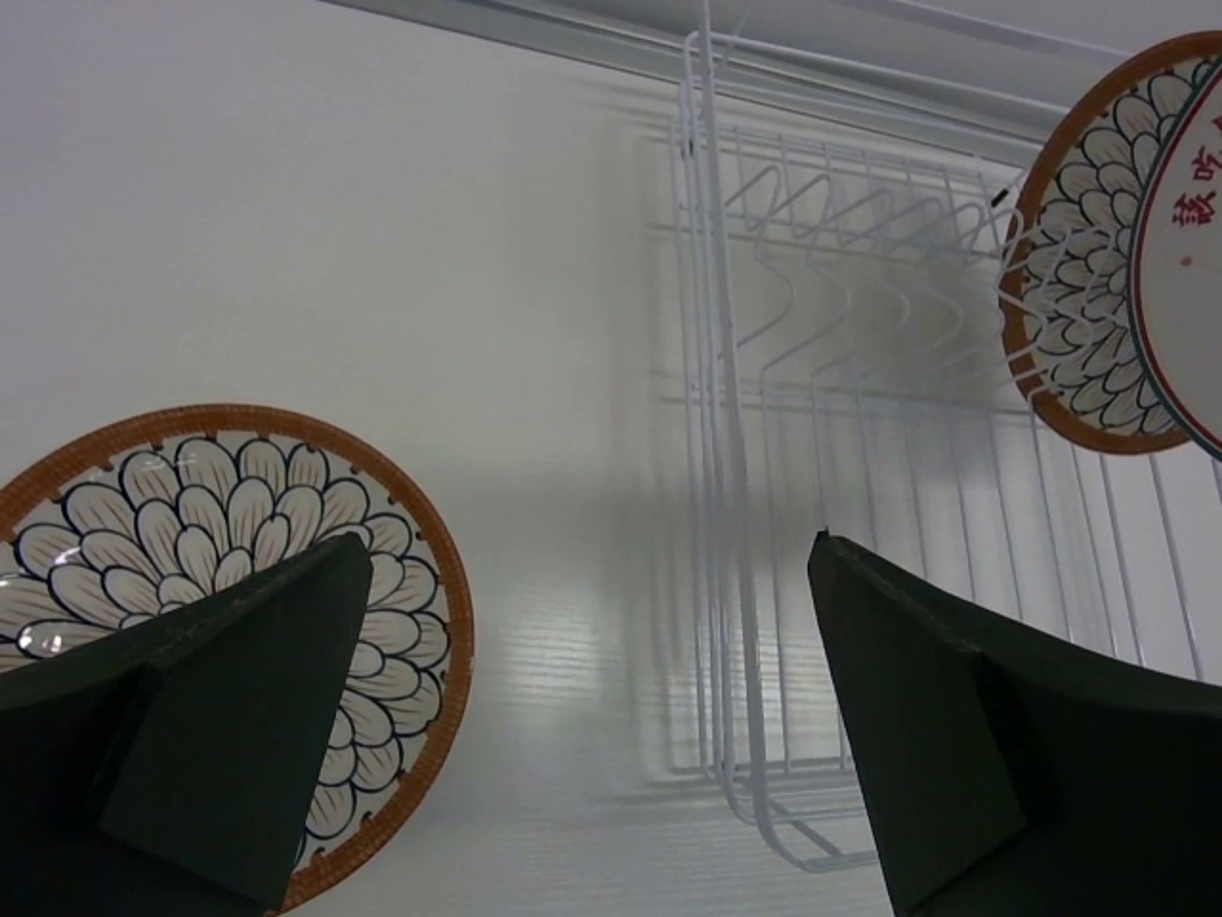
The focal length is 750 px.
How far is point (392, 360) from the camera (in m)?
0.38
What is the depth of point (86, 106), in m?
0.38
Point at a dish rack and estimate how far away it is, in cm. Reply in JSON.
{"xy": [854, 402], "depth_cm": 45.1}
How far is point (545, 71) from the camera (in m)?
0.46
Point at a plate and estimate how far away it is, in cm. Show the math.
Pixel: (1072, 348)
Endpoints: (1086, 446), (1120, 68)
Apparent span = √((1120 - 1086)² + (446 - 68)²) = 380 px
Physical span ≈ 19.0 cm
Depth = focal length · physical span / apparent span = 750 · 19.0 / 380 = 37.5 cm
